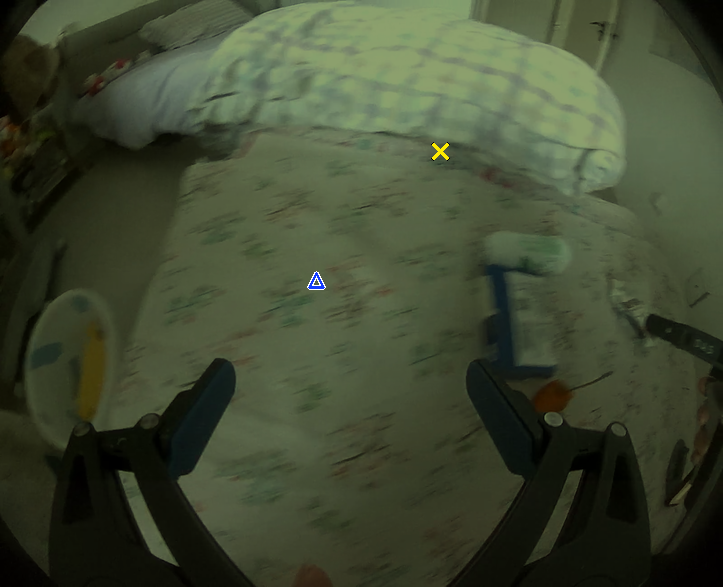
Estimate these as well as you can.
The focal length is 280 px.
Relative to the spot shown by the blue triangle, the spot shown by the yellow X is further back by 3 in.
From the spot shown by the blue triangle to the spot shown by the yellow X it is 9 in.
